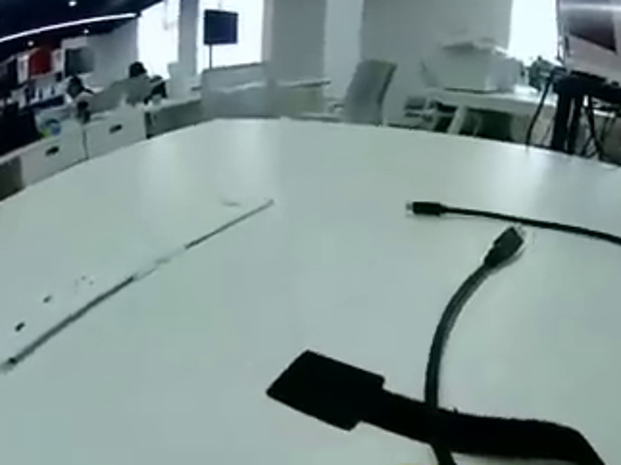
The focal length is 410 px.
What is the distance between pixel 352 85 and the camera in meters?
2.346

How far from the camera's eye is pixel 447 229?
314mm

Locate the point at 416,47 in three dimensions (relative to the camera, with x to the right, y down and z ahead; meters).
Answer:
(1.113, -2.245, 4.392)

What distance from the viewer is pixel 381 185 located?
0.428m

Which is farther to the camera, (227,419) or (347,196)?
(347,196)

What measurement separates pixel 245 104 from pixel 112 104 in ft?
4.835

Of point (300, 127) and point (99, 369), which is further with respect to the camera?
point (300, 127)

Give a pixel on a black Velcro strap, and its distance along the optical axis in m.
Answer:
[333,385], 0.174 m

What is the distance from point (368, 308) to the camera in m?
0.225

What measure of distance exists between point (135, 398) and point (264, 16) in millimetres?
5625

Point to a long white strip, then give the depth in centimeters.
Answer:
(122,273), 29.4 centimeters

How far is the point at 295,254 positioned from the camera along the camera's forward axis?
0.968 feet

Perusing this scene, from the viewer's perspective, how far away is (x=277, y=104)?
2.931m

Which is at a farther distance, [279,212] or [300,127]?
[300,127]

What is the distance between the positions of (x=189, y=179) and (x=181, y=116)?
2.383 meters

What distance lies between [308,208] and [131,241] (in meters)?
0.170

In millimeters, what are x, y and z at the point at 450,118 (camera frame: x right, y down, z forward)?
(810, -708, 2282)

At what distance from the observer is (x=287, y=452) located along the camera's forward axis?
5.63 inches

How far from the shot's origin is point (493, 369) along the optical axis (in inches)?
6.61

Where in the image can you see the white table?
(83, 456)
